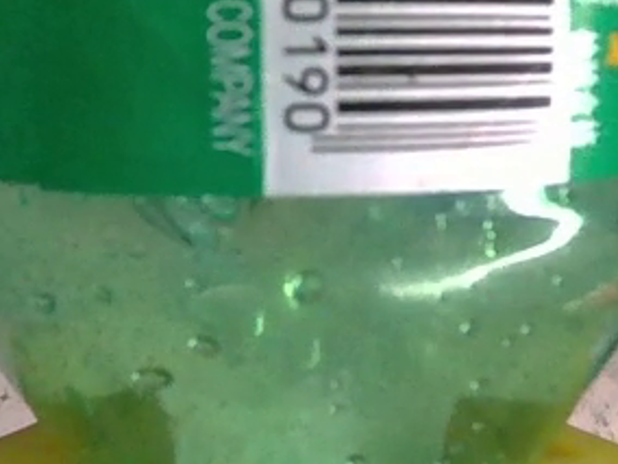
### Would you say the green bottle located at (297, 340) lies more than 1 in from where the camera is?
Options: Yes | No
Yes

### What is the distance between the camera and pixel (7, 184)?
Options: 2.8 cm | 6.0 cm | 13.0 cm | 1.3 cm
6.0 cm

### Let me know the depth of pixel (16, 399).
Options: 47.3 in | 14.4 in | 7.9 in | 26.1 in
7.9 in

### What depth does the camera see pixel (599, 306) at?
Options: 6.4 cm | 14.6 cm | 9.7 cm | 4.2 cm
6.4 cm

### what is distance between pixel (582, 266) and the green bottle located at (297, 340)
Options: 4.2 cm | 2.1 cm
2.1 cm

